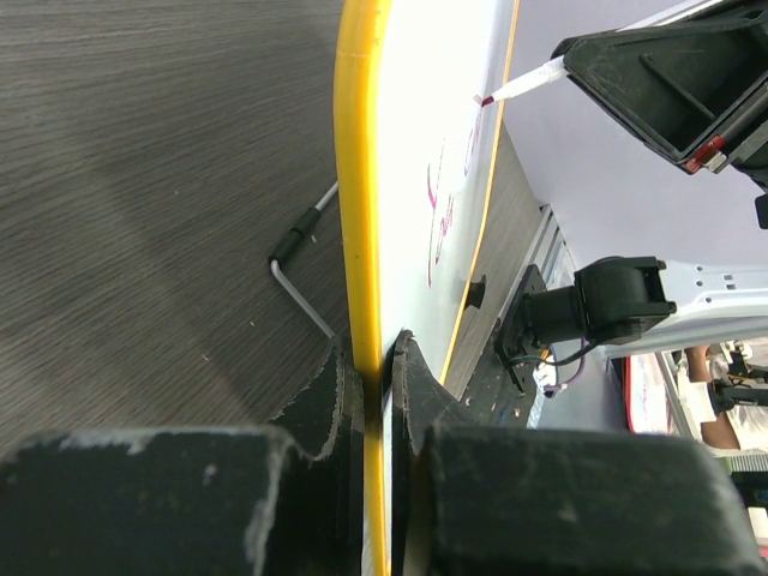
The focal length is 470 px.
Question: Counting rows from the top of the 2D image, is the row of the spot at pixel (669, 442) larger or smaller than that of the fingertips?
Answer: The row number is larger for the spot at pixel (669, 442).

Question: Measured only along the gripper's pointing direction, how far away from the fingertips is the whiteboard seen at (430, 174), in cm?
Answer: 3.1 cm ahead.

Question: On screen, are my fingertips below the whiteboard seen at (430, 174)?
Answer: Yes.

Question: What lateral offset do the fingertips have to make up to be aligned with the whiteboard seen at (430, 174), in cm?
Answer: 1.7 cm to the right, roughly.

